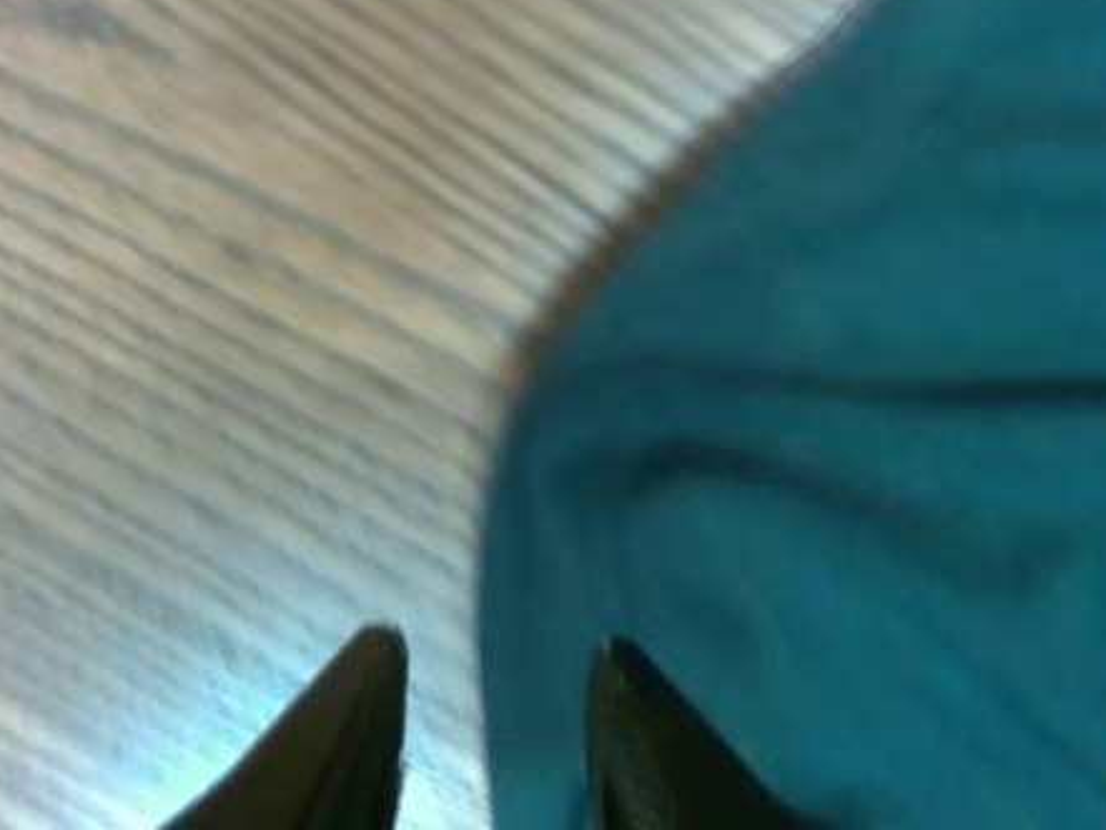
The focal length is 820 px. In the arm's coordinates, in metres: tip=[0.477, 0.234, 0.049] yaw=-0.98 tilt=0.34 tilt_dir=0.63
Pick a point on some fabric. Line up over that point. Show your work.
Fabric: at (896, 470)
Going straight down, the gripper lands at: (499, 537)
Gap right in the image ≈ 0.068 m
Gap up in the image ≈ 0.013 m
Image right, in the arm's axes = (cos(yaw), sin(yaw)) = (cos(-0.98), sin(-0.98)) = (0.557, -0.830)
Image up, in the arm's axes = (-sin(yaw), cos(yaw)) = (0.830, 0.557)
Move = gap right × image right + gap up × image up = 0.068 × (0.557, -0.830) + 0.013 × (0.830, 0.557) = (0.049, -0.049) m
Target = tip + move = (0.477, 0.234) + (0.049, -0.049) = (0.526, 0.185) m
Distance to move = √(0.049² + (-0.049)²) = 0.069 m
Lined up already (within 0.02 m)? 0.069 ≥ 0.02, so no
